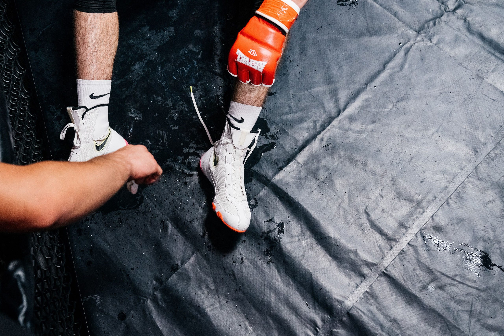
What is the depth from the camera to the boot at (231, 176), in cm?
157.0
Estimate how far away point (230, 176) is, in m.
1.52
